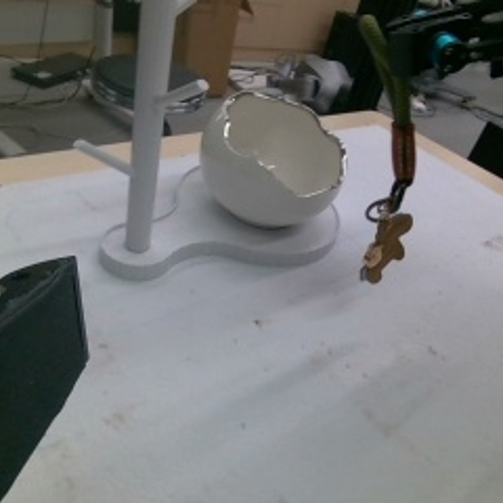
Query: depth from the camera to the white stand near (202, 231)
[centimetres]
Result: About 40.7 cm.
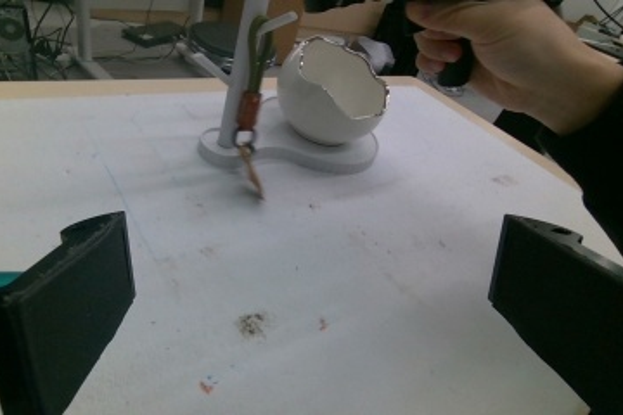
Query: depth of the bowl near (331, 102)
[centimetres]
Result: About 40.4 cm.
